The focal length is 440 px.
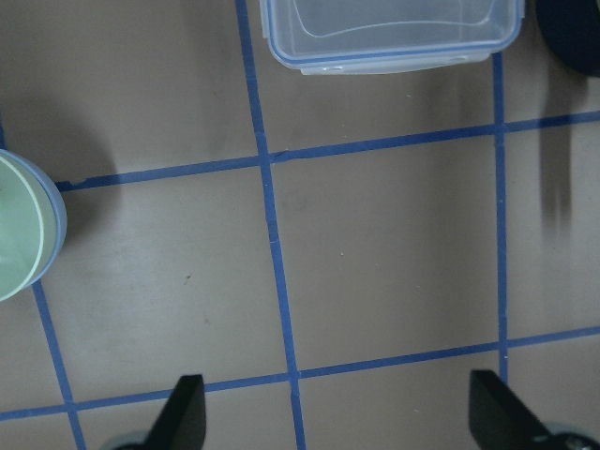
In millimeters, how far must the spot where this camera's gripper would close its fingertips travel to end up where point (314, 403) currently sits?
357

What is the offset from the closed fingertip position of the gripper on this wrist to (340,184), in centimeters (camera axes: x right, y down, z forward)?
(2.7, -9.8, 27.6)

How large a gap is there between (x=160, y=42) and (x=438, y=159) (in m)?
0.29

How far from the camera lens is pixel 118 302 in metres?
0.45

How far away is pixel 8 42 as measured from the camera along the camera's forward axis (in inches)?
15.47

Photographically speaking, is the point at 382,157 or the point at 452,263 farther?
the point at 452,263

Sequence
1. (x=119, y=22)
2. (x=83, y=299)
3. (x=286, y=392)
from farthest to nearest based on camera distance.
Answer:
(x=286, y=392), (x=83, y=299), (x=119, y=22)

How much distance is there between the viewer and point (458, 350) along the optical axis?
0.48m

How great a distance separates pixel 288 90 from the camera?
41.5 cm

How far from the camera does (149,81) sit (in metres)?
0.41

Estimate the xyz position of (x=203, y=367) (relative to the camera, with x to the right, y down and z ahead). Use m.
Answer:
(-0.106, 0.153, 0.471)

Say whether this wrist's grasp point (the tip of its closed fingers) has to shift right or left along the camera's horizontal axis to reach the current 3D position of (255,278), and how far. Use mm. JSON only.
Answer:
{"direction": "left", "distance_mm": 60}

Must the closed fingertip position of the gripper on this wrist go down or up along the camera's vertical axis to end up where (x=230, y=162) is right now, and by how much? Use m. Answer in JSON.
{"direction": "up", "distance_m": 0.119}

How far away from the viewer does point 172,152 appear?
0.42 metres

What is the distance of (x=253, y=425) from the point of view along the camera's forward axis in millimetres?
490

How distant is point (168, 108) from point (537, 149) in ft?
1.21

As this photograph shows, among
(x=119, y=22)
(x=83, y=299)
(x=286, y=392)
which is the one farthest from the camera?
(x=286, y=392)

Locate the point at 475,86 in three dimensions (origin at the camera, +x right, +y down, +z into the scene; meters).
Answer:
(0.169, -0.135, 0.424)

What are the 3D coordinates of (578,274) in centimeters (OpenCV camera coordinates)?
(30.1, 5.3, 47.2)

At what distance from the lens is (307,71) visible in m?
0.35

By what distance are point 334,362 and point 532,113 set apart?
32.9cm

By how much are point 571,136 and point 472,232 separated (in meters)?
0.14

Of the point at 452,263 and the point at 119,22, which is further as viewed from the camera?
the point at 452,263

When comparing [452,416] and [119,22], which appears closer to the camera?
[119,22]

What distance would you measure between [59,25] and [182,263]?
246mm

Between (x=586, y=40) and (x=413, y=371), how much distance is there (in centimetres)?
36.9

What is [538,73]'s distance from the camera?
0.42 m
